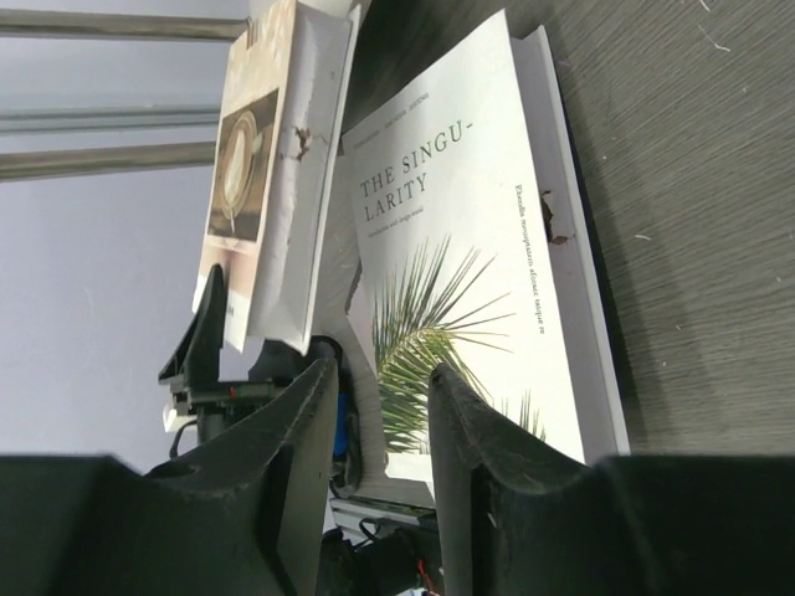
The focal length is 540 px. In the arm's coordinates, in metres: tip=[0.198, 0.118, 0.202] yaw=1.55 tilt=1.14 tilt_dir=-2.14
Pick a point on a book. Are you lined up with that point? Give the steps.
Book: pixel (457, 189)
Spot straight below the gripper: (772, 267)
Offset right in the picture: about -0.157 m
Offset up in the picture: about 0.015 m
Picture right, in the arm's axes = (cos(yaw), sin(yaw)) = (cos(1.55), sin(1.55)) = (0.021, 1.000)
Picture up, in the arm's axes = (-sin(yaw), cos(yaw)) = (-1.000, 0.021)
Move = offset right * picture right + offset up * picture up = -0.157 * (0.021, 1.000) + 0.015 * (-1.000, 0.021) = (-0.018, -0.157) m
Goal = tip + move = (0.198, 0.118) + (-0.018, -0.157) = (0.180, -0.039) m
Distance to move = sqrt((-0.018)^2 + (-0.157)^2) = 0.158 m
Lined up (within 0.02 m)? 0.158 >= 0.02, so no
